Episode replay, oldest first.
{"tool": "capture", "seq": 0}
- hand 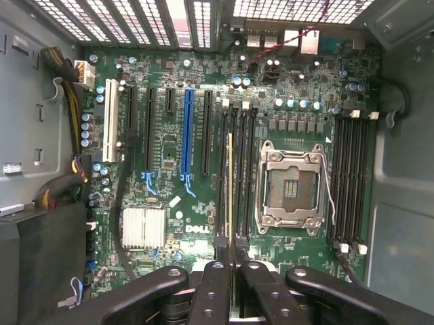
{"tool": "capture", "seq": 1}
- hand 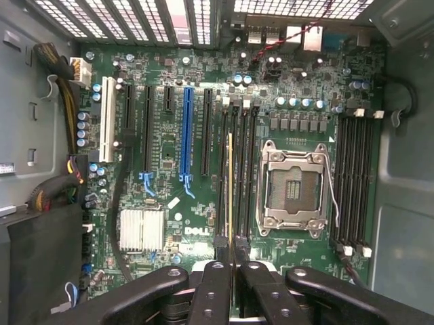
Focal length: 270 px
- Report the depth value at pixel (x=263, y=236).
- 289 millimetres
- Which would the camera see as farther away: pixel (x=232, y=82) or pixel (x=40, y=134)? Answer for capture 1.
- pixel (x=232, y=82)
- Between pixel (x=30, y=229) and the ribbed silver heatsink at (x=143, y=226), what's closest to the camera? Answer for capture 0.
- pixel (x=30, y=229)
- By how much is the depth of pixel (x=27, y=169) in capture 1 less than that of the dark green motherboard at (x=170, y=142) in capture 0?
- 74 millimetres
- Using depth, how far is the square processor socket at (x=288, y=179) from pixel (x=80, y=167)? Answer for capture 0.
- 212 millimetres
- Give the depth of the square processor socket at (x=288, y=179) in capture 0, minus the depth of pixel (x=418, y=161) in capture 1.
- 53 millimetres
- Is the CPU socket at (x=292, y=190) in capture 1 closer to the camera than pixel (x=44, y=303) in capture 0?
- no
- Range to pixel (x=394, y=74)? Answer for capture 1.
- 271 millimetres
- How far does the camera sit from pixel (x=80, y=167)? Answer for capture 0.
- 253 millimetres
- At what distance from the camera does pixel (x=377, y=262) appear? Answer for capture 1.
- 283 millimetres
